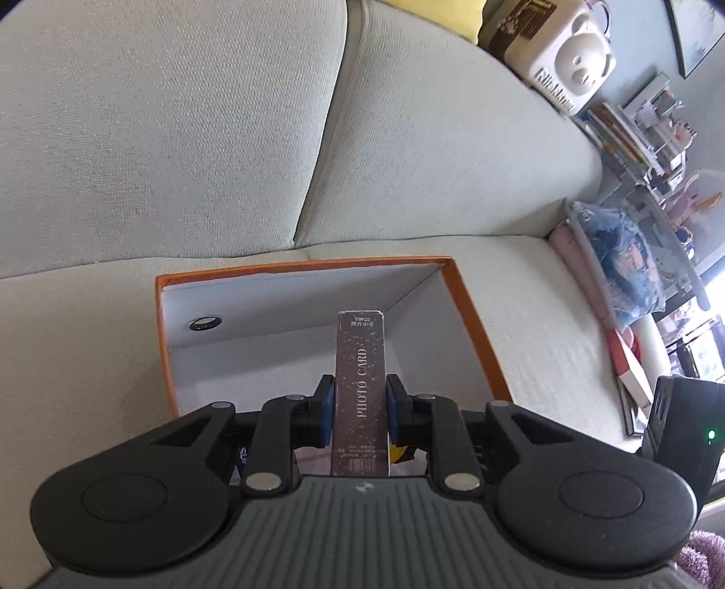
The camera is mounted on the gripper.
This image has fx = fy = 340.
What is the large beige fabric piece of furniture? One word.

Sofa

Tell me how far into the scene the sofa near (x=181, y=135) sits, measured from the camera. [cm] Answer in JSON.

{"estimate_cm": 23.1}

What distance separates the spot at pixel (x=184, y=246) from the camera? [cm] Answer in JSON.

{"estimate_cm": 30.2}

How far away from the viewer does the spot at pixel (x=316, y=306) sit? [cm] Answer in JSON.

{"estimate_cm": 26.1}

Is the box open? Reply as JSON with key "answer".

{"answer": "yes"}

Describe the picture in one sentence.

A black gripper holds a small dark pack labelled "PHOTO CARD" over an open box with orange-brown edges on a beige sofa, with assorted household items off to the right.

